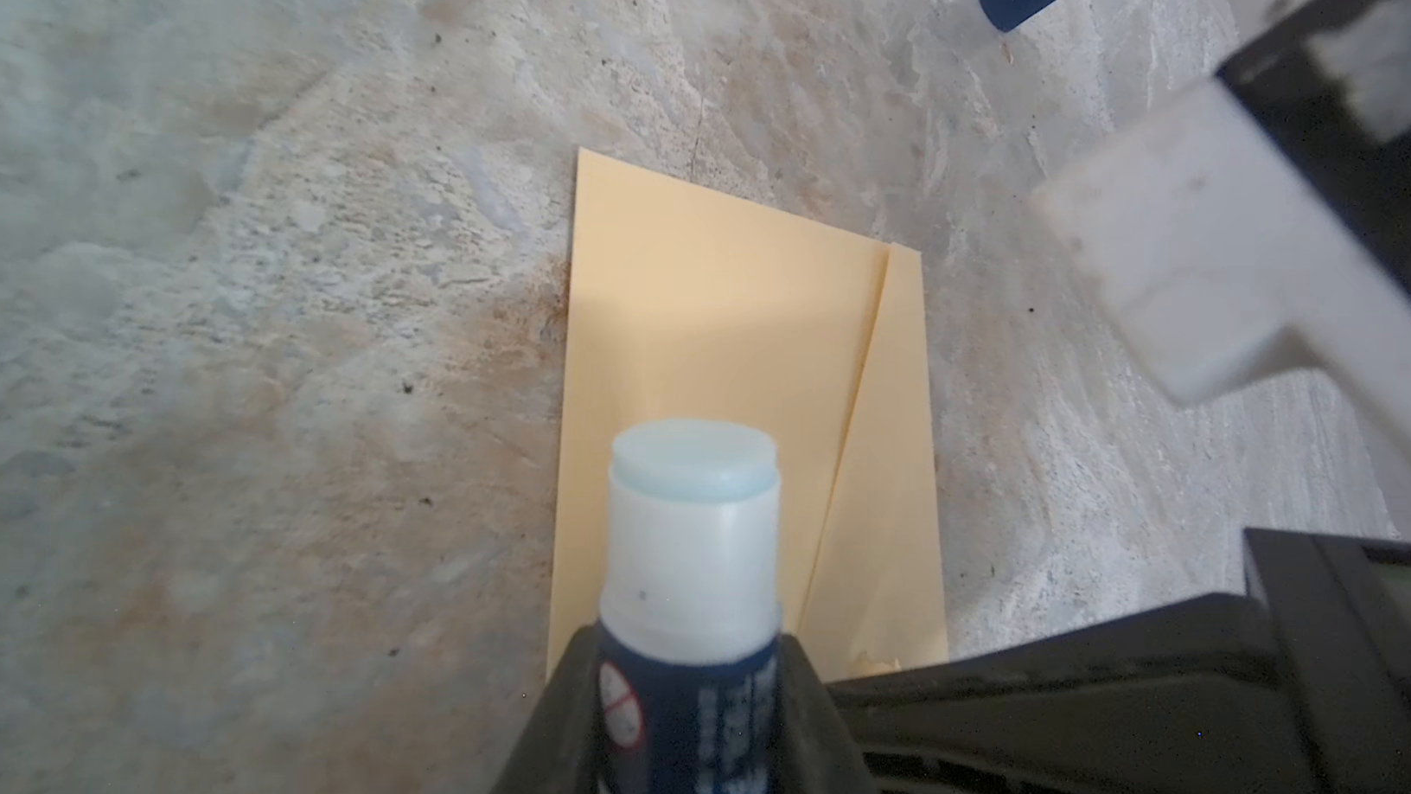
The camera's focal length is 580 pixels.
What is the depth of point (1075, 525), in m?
0.20
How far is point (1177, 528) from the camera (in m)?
0.23
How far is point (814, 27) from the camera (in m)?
0.18
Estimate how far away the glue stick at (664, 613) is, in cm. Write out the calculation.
Real span ≈ 2.4 cm
Opposite edges: (600, 612), (780, 616)
Span in pixels = √((780 − 600)² + (616 − 612)²) = 180 px
Depth = focal length × real span / span in pixels = 580 × 2.4 / 180 = 7.7 cm
